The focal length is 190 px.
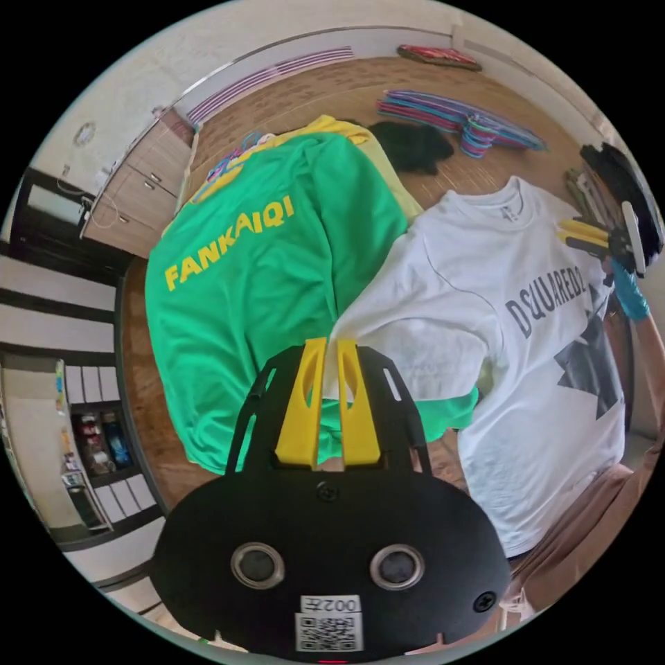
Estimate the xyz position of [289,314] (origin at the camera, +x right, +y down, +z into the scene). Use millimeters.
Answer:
(-78, -37, 319)

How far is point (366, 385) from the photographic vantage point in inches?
3.43

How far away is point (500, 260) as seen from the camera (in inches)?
10.41

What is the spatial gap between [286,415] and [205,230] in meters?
0.519

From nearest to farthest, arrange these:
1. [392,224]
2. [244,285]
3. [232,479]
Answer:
[232,479], [392,224], [244,285]

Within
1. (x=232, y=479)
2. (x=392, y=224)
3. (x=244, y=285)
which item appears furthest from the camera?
(x=244, y=285)

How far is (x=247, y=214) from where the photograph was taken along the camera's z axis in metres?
0.368

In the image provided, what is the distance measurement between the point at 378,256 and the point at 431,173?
344 millimetres

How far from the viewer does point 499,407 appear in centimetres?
25.5

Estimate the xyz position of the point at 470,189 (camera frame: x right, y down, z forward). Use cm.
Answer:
(32.9, -36.2, 32.8)

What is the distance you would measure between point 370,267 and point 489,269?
213 millimetres

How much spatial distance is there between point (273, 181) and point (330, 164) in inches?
5.73

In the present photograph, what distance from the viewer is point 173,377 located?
35.3 cm

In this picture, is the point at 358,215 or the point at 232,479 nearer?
the point at 232,479

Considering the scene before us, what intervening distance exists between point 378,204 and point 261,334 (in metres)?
0.296

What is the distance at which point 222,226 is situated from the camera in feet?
1.245

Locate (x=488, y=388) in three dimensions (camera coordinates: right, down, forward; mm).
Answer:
(251, 85, 258)

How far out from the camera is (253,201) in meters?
0.370

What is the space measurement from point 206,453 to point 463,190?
2.884 ft

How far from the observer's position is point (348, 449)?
0.062m

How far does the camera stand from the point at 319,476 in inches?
1.95

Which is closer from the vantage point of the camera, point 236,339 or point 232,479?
point 232,479
